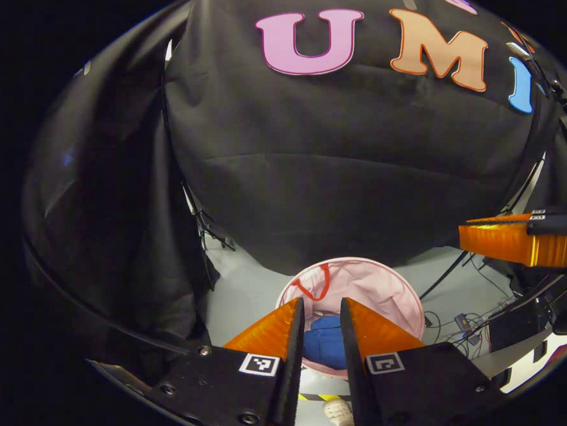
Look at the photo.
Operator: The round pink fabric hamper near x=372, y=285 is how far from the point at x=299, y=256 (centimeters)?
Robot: 35.0 centimeters
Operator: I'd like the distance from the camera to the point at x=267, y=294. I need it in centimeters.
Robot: 84.7 centimeters
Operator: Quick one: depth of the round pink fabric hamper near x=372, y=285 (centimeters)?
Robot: 52.1 centimeters
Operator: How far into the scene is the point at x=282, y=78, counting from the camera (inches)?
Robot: 18.3 inches
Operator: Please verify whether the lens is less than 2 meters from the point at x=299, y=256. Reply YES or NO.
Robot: YES
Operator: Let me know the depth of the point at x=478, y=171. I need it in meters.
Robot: 0.430 meters
